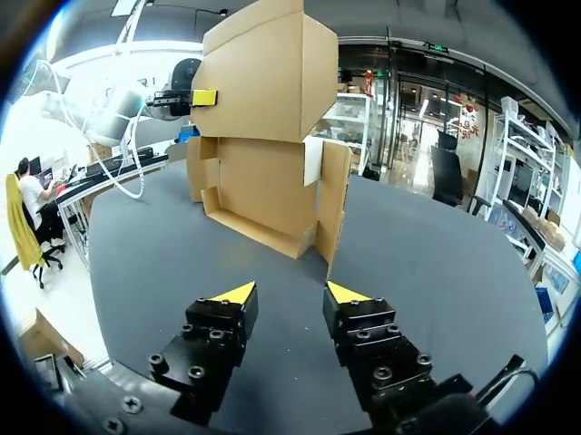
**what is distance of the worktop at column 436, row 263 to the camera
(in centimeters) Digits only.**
21.6

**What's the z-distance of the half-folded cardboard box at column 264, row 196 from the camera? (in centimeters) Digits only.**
26.7

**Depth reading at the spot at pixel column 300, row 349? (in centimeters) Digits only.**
12.5

